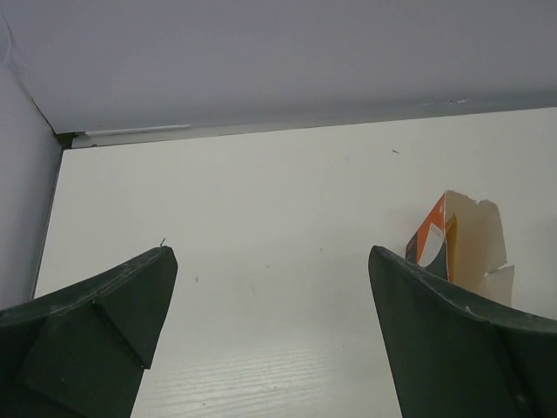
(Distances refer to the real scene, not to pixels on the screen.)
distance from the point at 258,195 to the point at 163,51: 23.8cm.
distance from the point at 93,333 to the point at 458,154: 60.6cm.
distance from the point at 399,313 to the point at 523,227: 50.3cm.
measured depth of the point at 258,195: 50.4cm.
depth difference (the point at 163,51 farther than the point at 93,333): 38.1cm.
